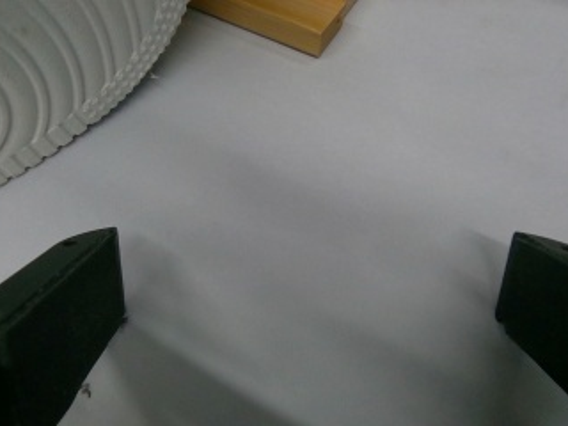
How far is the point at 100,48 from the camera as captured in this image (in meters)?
0.105

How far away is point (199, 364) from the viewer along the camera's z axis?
0.295ft

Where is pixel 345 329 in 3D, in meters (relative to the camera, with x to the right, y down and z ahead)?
(0.015, 0.028, 0.094)

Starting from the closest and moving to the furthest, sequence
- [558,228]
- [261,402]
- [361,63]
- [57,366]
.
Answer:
[57,366], [261,402], [558,228], [361,63]

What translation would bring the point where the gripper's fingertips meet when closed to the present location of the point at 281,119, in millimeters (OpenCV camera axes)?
(-6, -36, 10)

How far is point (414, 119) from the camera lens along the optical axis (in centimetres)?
12.4

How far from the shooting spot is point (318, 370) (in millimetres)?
90

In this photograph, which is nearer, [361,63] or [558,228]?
[558,228]

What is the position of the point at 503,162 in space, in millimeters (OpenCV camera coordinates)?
(65, -15, 117)

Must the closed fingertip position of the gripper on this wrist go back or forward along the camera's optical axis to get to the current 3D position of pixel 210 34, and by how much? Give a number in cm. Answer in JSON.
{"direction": "forward", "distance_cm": 2.6}

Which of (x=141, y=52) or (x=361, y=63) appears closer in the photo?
(x=141, y=52)

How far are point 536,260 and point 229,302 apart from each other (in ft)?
0.217

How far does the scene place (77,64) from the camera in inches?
4.06

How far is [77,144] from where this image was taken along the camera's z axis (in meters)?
0.117

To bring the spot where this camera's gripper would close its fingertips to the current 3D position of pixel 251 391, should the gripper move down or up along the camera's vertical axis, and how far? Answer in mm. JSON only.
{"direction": "down", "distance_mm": 34}

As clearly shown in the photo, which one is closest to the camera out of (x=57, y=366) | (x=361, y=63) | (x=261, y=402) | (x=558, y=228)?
(x=57, y=366)

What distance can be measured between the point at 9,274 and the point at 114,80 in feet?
0.204

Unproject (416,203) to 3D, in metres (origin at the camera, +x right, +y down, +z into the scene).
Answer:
(0.037, -0.003, 0.110)

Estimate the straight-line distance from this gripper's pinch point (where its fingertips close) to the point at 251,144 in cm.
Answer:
3.2

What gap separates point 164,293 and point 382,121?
8.3cm

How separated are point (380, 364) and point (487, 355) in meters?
0.026

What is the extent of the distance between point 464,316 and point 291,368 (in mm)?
44

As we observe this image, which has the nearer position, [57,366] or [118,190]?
[57,366]

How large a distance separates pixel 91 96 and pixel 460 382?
0.126 meters

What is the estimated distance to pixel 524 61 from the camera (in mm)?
136

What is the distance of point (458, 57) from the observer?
0.447 ft

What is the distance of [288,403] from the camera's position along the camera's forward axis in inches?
3.41
